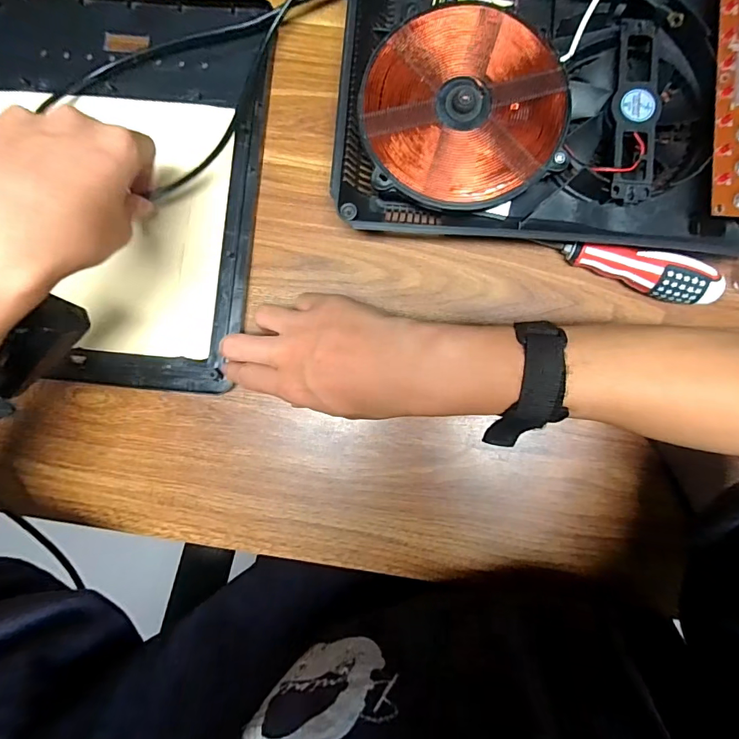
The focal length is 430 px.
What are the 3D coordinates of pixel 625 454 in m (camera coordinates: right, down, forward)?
(0.209, 0.067, 0.354)

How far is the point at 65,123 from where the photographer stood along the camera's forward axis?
8.93 inches

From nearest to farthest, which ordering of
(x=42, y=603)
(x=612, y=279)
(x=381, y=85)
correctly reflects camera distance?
(x=42, y=603)
(x=381, y=85)
(x=612, y=279)

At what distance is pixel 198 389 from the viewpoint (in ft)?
1.24

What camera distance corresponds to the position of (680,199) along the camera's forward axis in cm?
33.0

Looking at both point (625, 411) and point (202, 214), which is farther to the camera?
point (202, 214)

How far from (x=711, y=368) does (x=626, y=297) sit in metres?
0.14

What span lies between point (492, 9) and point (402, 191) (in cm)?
15.6

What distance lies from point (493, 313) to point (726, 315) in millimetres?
194

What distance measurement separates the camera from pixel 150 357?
0.38 m

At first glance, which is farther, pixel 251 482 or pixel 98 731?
pixel 251 482

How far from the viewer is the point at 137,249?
37.0 cm

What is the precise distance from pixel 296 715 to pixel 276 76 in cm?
46.4

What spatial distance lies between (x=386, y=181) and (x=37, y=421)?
0.36m

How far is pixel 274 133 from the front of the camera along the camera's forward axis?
0.37 metres

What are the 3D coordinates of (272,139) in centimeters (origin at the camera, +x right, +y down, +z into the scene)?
(-8.7, -20.6, 36.7)

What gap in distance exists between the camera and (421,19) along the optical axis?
1.017 ft

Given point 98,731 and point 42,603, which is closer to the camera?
point 98,731

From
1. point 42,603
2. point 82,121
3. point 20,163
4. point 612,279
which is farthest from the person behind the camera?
point 612,279

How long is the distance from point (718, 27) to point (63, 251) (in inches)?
18.75

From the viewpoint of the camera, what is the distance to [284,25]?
36.6 cm

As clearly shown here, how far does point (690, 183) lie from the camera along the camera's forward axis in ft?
1.06

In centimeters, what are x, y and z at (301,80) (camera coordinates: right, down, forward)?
(-6.2, -26.2, 36.8)
